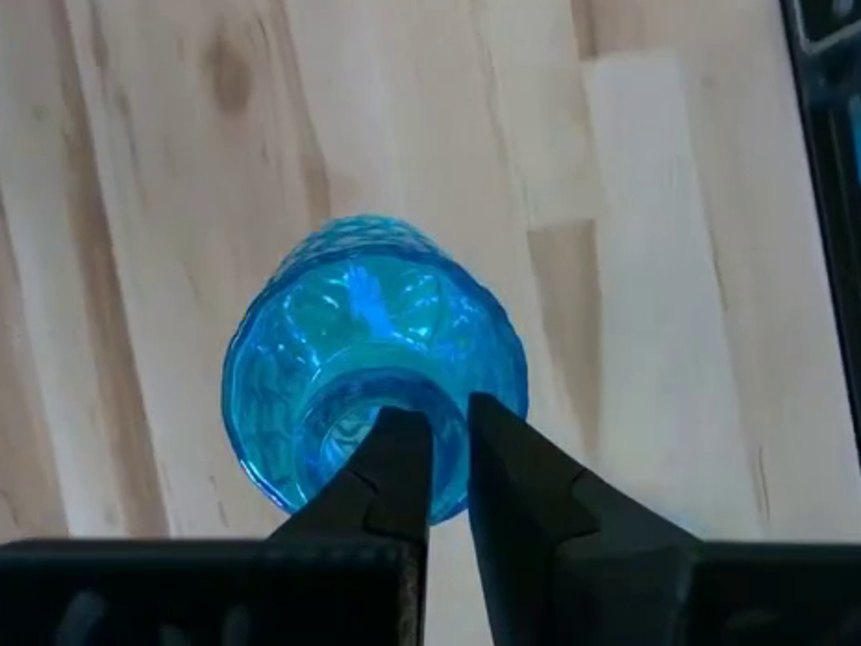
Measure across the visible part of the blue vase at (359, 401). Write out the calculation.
Physical size ≈ 6.0 cm
Edges: (287, 511), (452, 263)
Apparent size = sqrt((452 - 287)^2 + (511 - 263)^2) = 298 px
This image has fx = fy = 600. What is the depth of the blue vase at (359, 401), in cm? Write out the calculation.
Distance = focal length * physical size / apparent size = 600 * 6.0 / 298 = 12.1 cm
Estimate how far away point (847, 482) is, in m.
0.28
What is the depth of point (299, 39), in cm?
26.6
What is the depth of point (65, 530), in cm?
26.8
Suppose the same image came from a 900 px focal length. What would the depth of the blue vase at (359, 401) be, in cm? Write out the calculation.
Distance = focal length * physical size / apparent size = 900 * 6.0 / 298 = 18.1 cm
